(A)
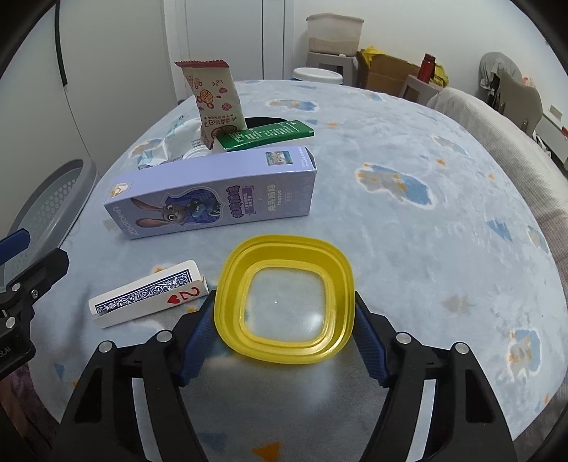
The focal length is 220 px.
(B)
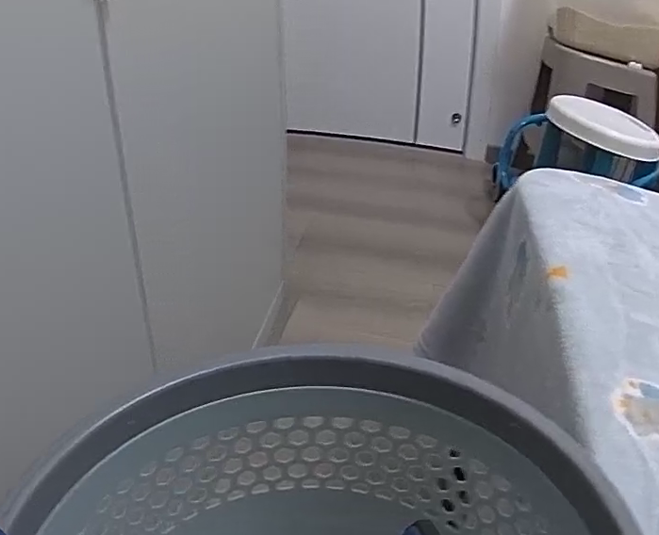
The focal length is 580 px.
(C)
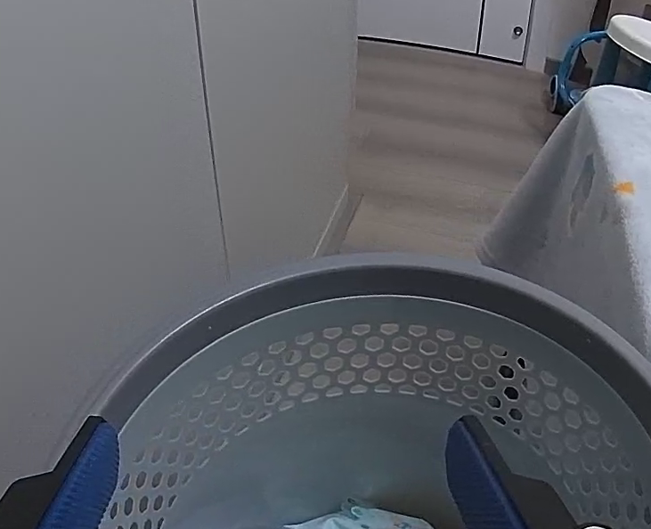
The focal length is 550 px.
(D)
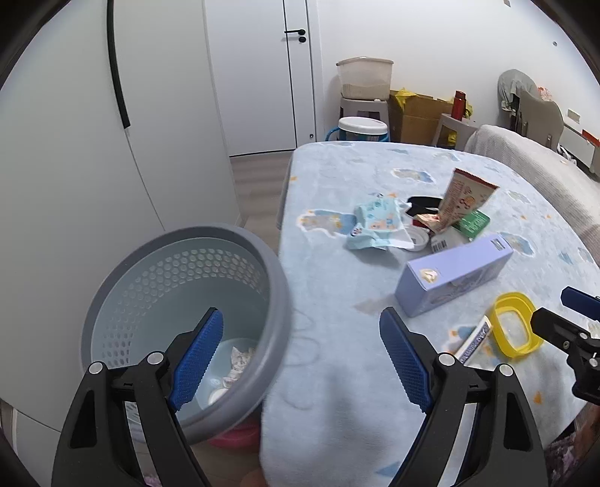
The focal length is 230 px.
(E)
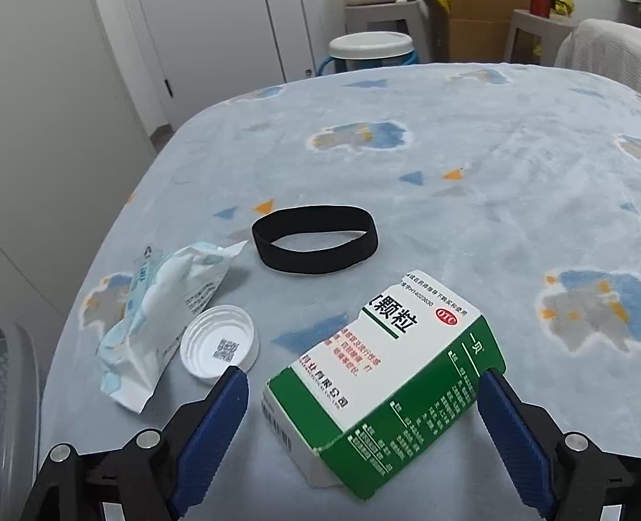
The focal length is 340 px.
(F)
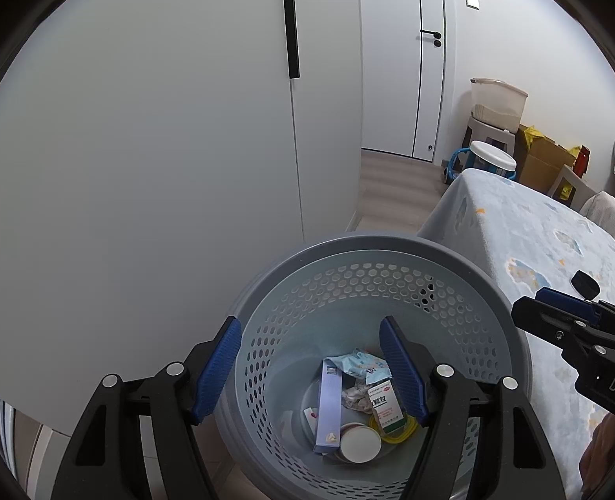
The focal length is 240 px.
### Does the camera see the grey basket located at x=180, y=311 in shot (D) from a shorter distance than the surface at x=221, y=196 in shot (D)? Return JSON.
{"estimate": true}

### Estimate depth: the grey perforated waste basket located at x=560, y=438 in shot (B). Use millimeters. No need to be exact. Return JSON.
{"estimate_mm": 231}

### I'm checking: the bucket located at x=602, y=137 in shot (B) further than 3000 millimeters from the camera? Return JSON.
{"estimate": false}

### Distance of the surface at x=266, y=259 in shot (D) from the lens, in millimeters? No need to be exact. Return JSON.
{"estimate_mm": 220}

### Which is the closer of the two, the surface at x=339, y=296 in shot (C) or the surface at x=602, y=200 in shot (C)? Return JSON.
{"estimate": "surface at x=339, y=296 in shot (C)"}

